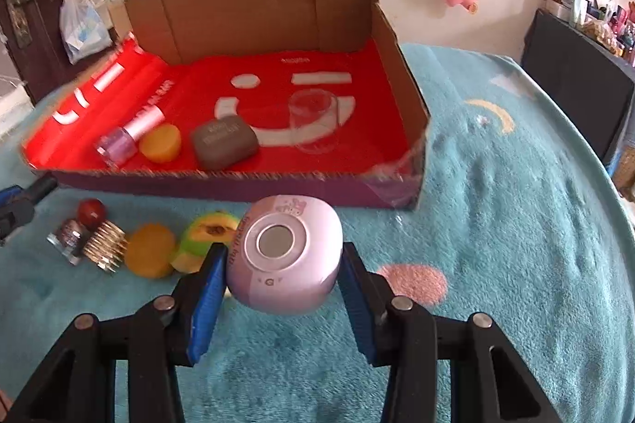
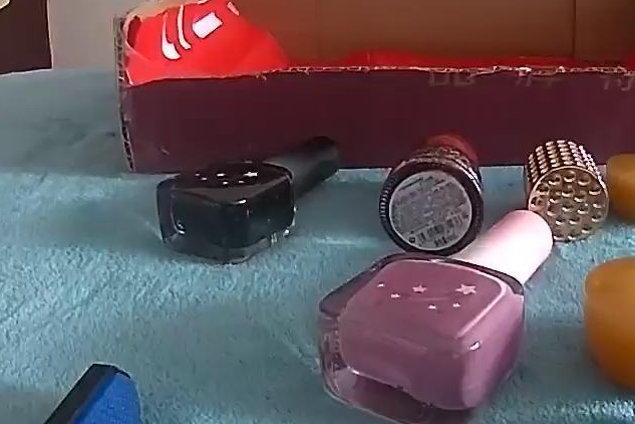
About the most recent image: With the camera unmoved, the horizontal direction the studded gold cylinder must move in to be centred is left.
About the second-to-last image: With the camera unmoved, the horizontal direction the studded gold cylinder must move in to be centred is right.
